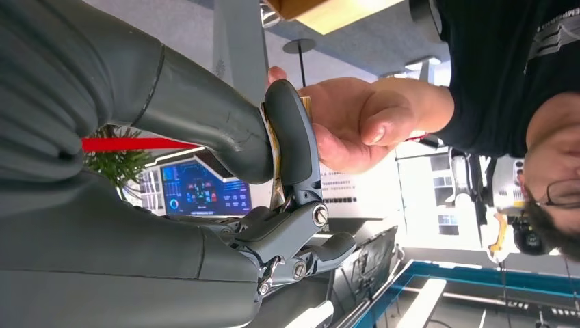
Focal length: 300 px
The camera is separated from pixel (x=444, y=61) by 352.6 centimeters.
